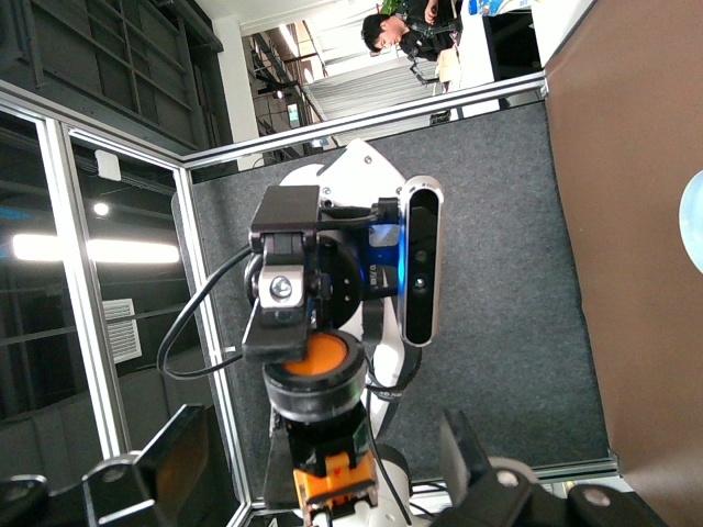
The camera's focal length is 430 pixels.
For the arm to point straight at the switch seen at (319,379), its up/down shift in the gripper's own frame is 0.02 m up.
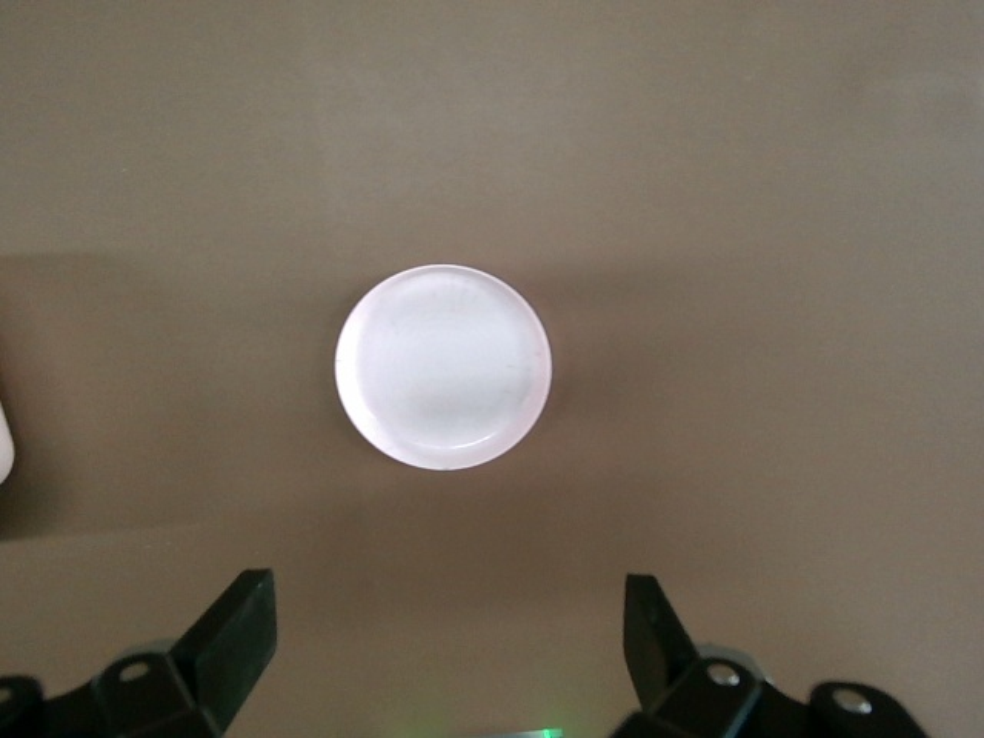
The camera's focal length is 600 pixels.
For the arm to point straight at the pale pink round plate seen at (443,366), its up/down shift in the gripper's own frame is 0.02 m up.
